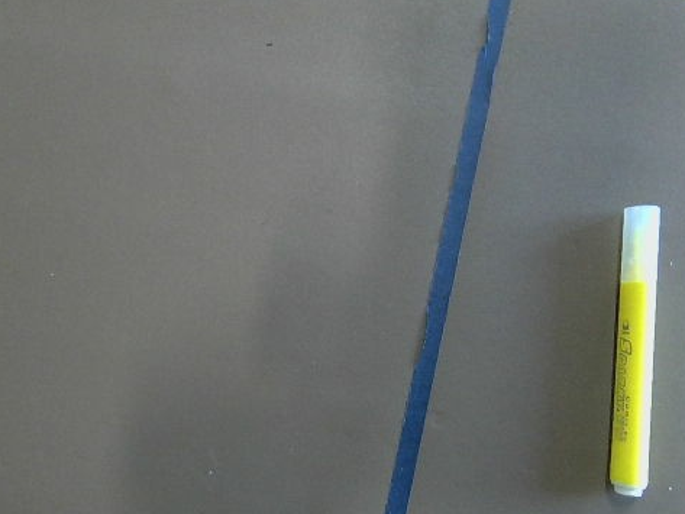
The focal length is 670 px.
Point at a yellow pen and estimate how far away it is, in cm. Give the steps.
Pixel: (643, 219)
Edge pixels: (628, 495), (641, 206)
Apparent span = sqrt((641 - 628)**2 + (495 - 206)**2) = 289 px
True span ~ 13.4 cm
Depth = focal length * true span / apparent span = 670 * 13.4 / 289 = 31.1 cm
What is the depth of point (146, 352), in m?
0.345
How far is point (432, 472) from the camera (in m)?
0.327
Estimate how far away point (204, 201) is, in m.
0.346
